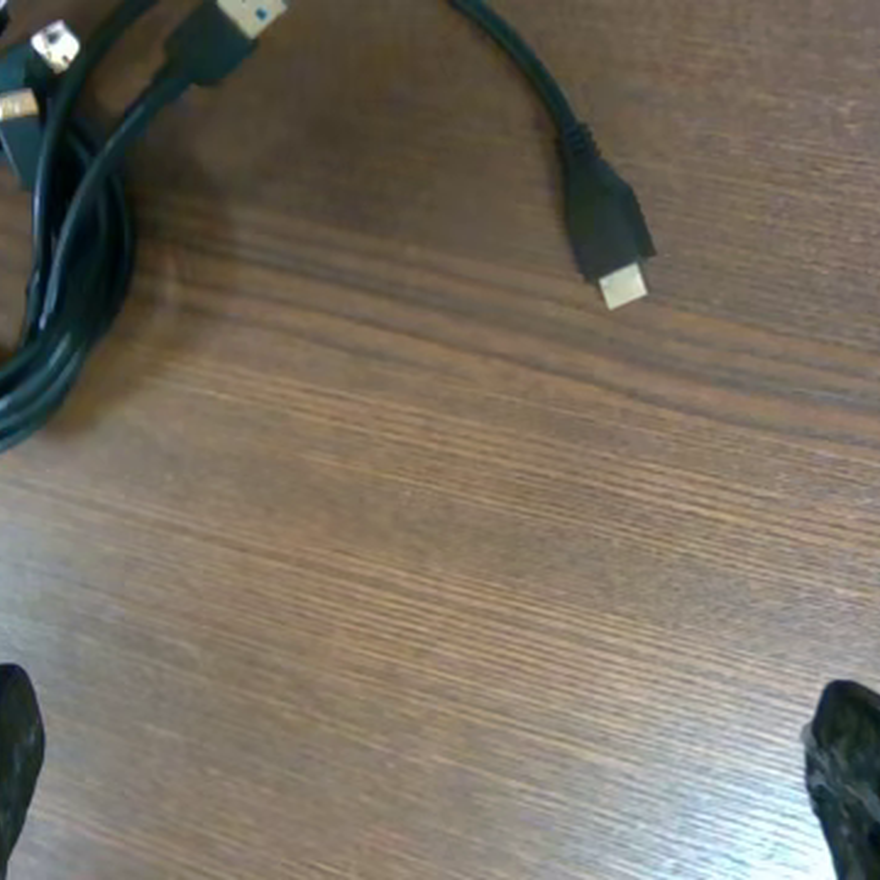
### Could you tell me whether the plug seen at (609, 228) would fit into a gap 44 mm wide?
Yep.

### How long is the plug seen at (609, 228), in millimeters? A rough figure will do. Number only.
52

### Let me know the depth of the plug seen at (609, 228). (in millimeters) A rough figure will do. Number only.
220

